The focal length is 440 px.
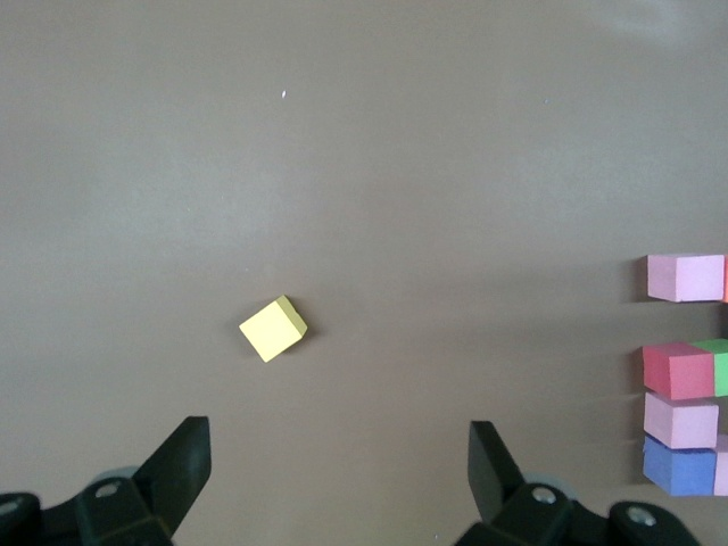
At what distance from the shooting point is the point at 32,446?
64.3cm

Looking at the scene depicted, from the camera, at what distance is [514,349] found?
641mm

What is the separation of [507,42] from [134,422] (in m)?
0.757

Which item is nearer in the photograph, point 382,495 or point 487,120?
point 487,120

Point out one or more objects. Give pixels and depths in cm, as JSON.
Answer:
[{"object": "loose yellow block", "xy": [273, 328], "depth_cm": 56.7}]

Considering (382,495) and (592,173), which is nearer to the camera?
(592,173)

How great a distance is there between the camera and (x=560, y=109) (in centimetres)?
61.0

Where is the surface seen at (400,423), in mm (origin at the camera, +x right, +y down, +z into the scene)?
(49, 215, 649)

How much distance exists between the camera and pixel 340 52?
1.958 ft

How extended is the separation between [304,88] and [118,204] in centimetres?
30.4

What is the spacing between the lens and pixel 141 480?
4.54 inches

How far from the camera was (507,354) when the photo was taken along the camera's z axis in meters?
0.642

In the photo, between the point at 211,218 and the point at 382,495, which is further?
the point at 382,495

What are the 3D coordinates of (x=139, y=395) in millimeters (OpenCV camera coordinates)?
(-332, 171, 638)

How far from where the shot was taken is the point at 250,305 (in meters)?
0.628

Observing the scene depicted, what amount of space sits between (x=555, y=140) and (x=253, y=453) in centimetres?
62.7

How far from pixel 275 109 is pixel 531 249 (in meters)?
0.408

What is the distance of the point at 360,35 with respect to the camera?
595 millimetres
